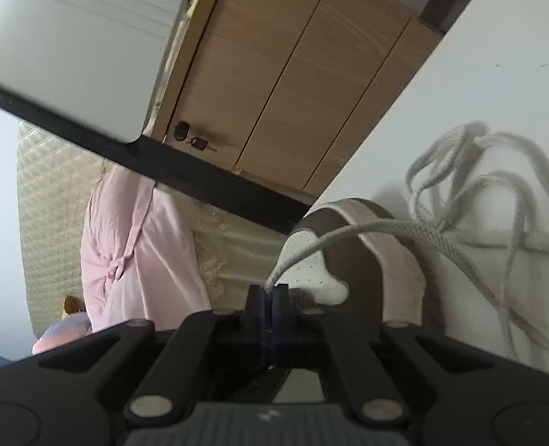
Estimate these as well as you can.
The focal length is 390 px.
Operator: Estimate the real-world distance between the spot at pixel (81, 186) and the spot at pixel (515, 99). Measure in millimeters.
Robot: 1255
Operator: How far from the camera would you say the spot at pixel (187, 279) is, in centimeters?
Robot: 65.5
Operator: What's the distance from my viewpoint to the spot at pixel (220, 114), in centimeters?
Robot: 67.6
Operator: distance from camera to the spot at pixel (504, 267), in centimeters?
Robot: 14.6
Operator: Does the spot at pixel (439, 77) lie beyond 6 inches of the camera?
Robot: Yes
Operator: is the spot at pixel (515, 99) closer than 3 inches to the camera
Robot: No
